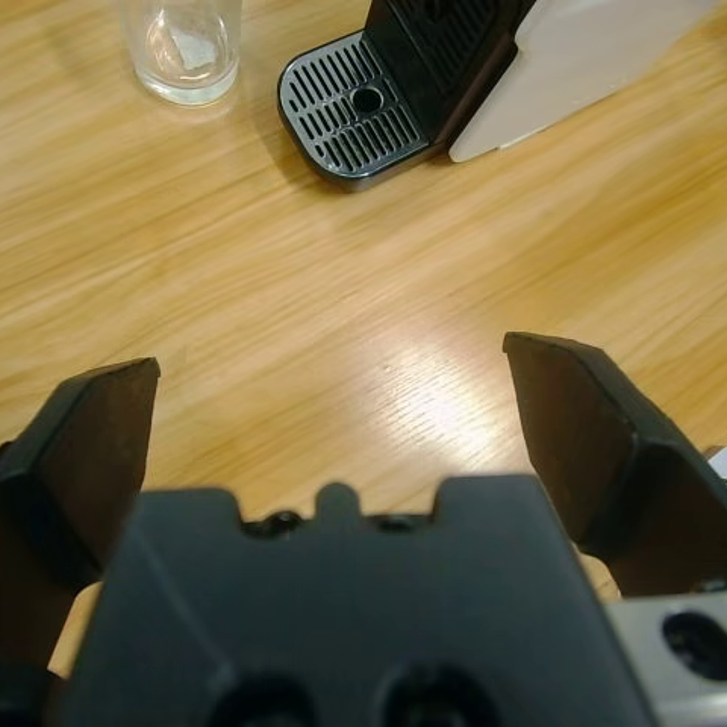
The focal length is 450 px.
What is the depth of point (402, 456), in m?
0.289
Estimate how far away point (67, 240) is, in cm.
26.2
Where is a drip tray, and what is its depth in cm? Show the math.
Pixel: (346, 112)
Edge pixels: (309, 52), (382, 172)
Size in the image = sqrt((382 - 309)**2 + (172 - 52)**2) = 140 px
Actual size ~ 8.4 cm
Distance from the camera = focal length * actual size / size in the image = 450 * 8.4 / 140 = 27.0 cm
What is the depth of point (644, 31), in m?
0.244
